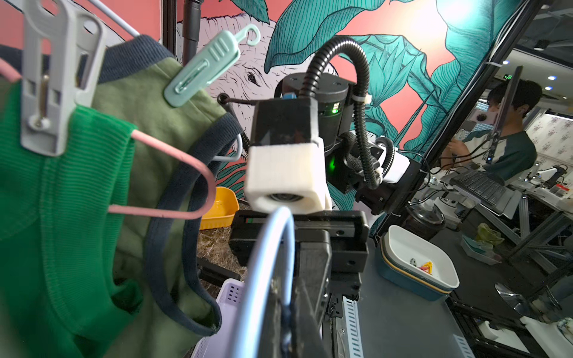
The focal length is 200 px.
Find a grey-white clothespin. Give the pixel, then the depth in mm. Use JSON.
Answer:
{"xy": [56, 86], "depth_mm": 77}

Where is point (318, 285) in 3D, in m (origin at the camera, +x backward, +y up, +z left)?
(-0.116, -0.061, -0.022)

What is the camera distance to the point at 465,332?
672mm

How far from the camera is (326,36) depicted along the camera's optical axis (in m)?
0.636

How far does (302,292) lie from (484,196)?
2.736ft

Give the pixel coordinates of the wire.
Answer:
(263, 263)

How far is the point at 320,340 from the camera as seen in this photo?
6.0 cm

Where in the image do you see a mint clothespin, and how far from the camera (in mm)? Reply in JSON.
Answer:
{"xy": [201, 65], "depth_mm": 128}

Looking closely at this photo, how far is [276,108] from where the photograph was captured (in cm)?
8.1

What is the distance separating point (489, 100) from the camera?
629 millimetres

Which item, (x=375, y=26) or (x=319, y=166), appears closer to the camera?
(x=319, y=166)

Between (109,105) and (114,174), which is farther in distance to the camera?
(109,105)

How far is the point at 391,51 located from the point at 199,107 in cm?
70.7

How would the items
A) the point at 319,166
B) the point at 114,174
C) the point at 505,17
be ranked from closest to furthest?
the point at 319,166
the point at 114,174
the point at 505,17

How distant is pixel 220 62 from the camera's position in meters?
0.127

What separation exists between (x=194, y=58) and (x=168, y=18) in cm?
75.7

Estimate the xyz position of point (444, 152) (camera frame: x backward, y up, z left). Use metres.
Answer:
(-0.746, 0.074, -0.608)

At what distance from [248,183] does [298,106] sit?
0.035 metres

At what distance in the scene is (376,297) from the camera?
683 mm

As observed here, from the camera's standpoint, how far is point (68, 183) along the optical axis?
93 millimetres
